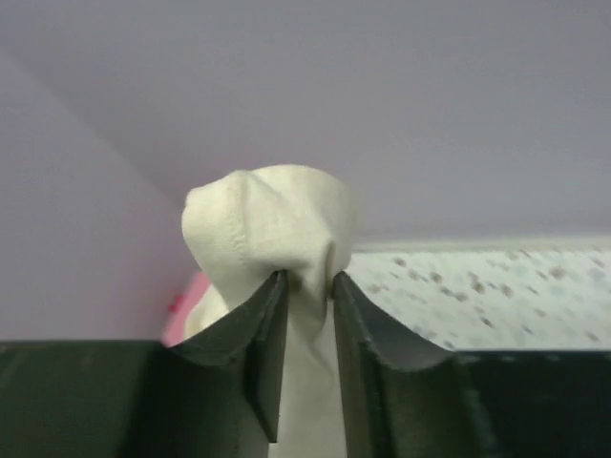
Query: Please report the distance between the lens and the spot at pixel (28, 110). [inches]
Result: 27.2 in, roughly.
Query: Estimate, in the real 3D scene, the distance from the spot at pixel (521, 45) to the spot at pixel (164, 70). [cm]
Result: Around 47.9 cm, point to point.
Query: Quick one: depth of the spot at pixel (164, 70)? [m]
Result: It's 0.565 m away.
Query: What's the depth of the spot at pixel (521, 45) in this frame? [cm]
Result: About 38.2 cm.
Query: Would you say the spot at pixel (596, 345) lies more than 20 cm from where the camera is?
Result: Yep.
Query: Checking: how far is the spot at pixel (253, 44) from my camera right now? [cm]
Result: Roughly 48.0 cm from the viewpoint.
